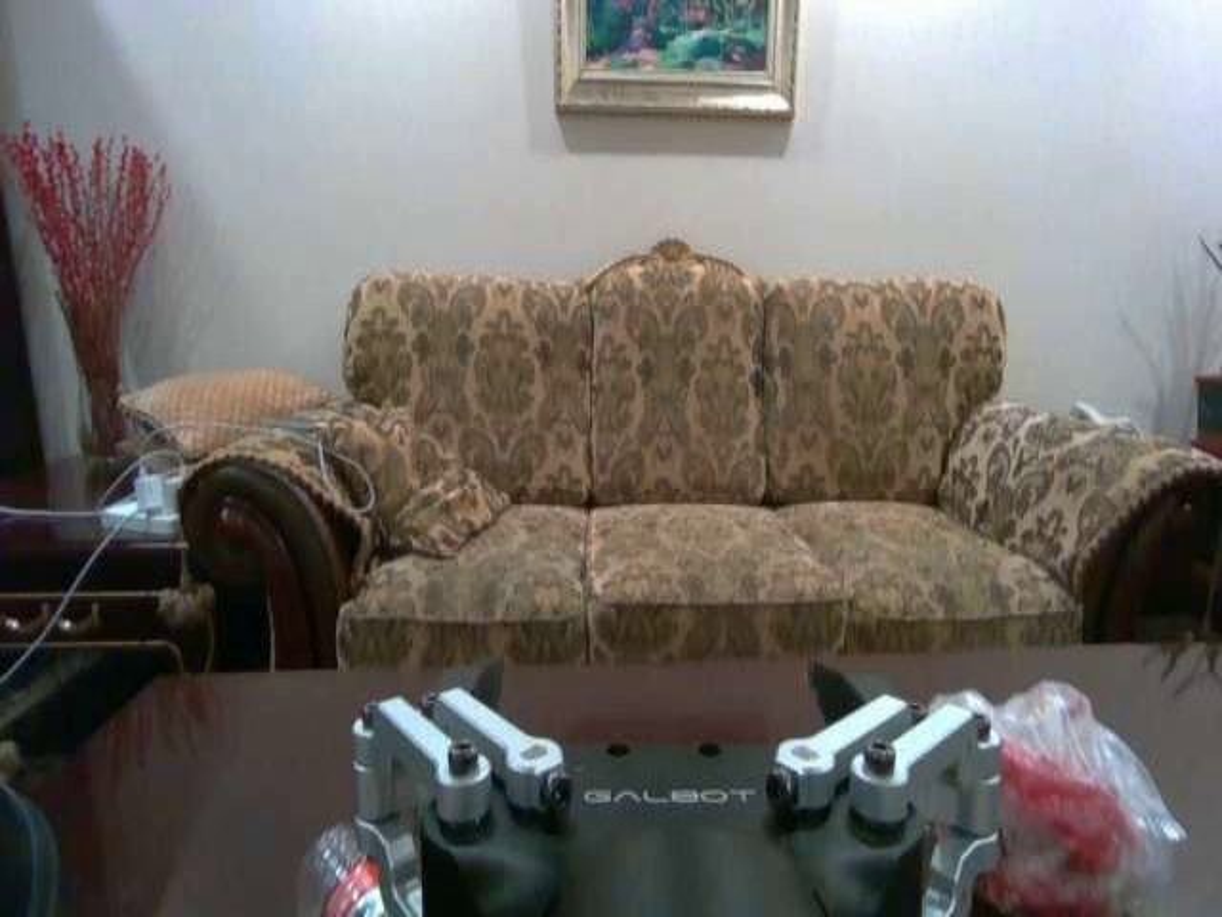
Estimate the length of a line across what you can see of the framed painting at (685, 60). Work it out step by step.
True span ≈ 79.3 cm
Edges: (556, 60), (795, 60)
Span in pixels = 795 - 556 = 239 px
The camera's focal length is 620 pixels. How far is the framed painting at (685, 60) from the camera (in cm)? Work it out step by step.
Depth = focal length × true span / span in pixels = 620 × 79.3 / 239 = 205.7 cm
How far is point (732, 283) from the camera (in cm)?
193.7
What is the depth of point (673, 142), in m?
2.116
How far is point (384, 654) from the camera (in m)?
1.299
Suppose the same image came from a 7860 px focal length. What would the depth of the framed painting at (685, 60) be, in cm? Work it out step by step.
Depth = focal length × true span / span in pixels = 7860 × 79.3 / 239 = 2607.9 cm
